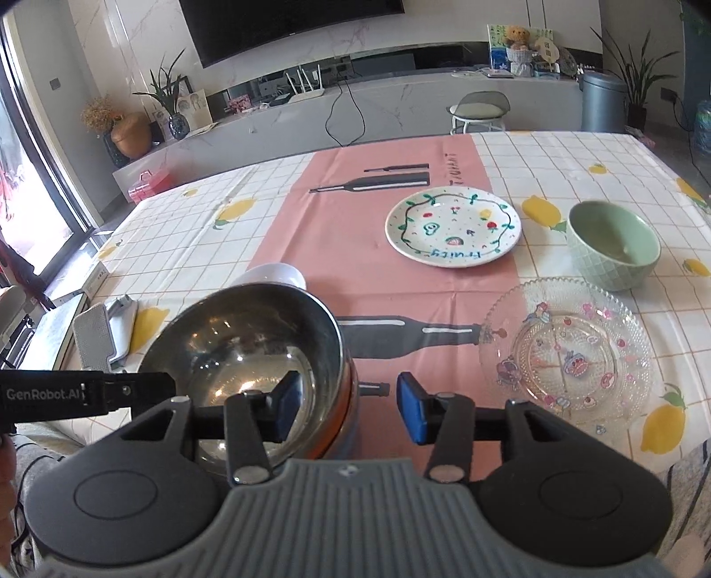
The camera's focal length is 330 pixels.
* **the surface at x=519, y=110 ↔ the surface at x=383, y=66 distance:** 80cm.
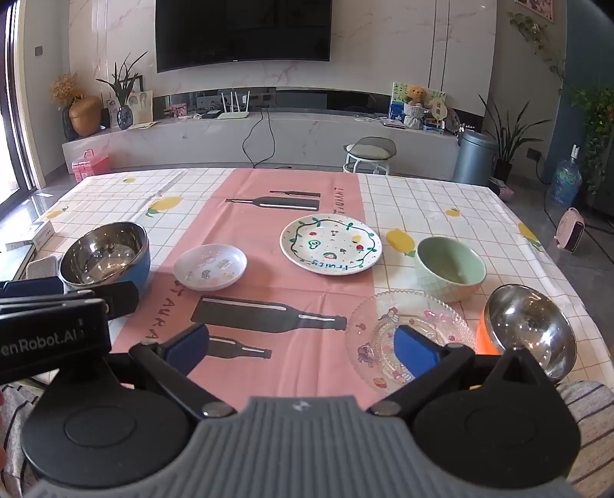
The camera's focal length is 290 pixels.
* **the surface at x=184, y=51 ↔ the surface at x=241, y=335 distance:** 206cm.
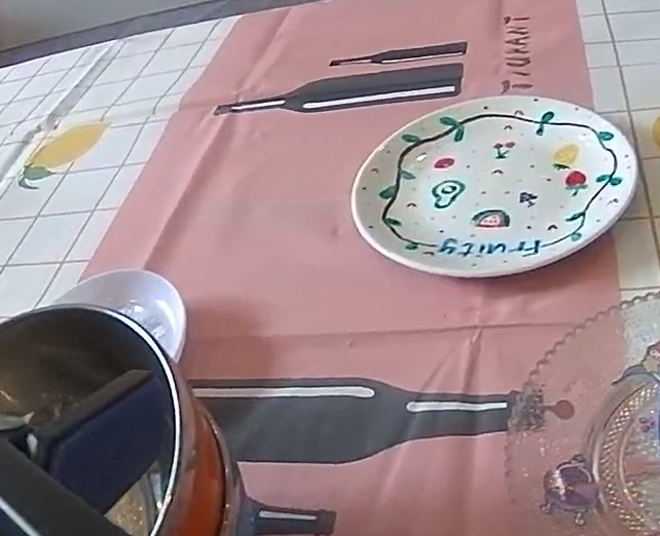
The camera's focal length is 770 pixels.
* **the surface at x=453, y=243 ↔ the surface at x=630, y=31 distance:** 24cm.
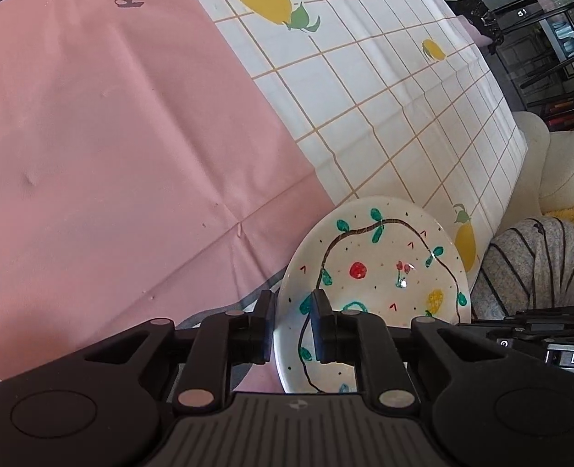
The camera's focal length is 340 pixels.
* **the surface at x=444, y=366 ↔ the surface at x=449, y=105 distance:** 33cm.
